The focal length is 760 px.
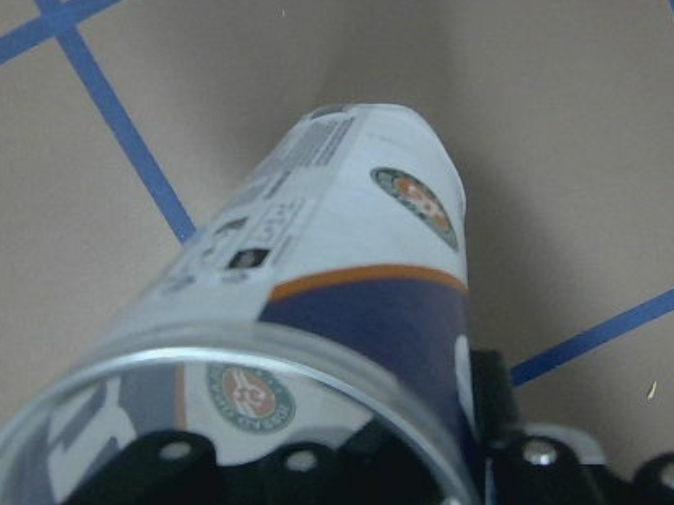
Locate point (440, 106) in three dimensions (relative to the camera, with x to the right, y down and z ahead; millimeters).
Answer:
(45, -63, 322)

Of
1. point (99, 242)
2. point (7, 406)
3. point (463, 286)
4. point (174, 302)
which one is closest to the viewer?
point (174, 302)

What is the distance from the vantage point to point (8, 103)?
32.9 centimetres

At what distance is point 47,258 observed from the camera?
348 millimetres

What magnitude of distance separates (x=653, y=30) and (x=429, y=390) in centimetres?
24.1

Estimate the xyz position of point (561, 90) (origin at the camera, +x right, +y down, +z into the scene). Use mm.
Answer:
(96, -70, 318)

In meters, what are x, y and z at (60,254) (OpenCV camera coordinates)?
(-0.121, 0.000, 0.348)

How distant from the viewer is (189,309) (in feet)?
0.472

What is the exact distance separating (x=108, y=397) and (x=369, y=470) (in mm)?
78

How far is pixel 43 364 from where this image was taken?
0.363m

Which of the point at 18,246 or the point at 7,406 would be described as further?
the point at 7,406

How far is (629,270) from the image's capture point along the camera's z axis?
340mm

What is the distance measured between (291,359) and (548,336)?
24.8cm

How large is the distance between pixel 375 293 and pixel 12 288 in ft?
0.824

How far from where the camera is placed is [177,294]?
0.153 metres

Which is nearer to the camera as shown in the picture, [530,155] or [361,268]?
[361,268]

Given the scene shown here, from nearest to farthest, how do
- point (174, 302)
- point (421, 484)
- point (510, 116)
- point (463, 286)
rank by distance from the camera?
1. point (421, 484)
2. point (174, 302)
3. point (463, 286)
4. point (510, 116)

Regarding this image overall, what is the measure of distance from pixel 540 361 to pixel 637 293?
5.5 cm

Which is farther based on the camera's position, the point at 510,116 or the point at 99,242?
the point at 99,242

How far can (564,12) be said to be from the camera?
308 millimetres

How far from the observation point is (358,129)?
249mm

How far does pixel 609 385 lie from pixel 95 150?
0.845ft

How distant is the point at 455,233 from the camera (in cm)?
21.7
